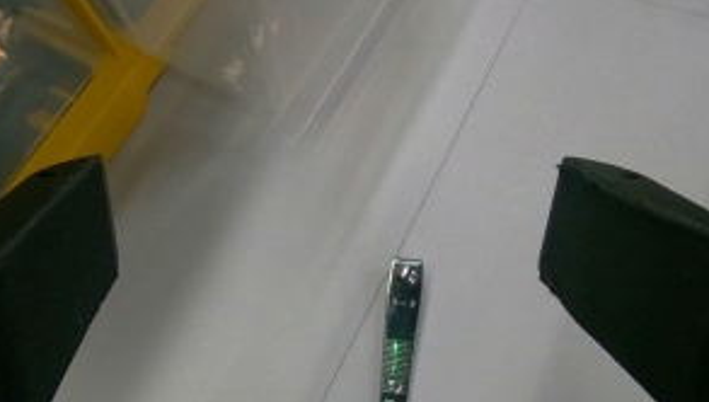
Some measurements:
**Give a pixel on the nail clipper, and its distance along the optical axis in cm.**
400,340, 18.7 cm

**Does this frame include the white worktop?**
Yes.

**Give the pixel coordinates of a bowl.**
I'd need a view that shows the bowl, and this one doesn't.

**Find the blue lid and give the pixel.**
I can't answer that: there isn't a blue lid in the photo.

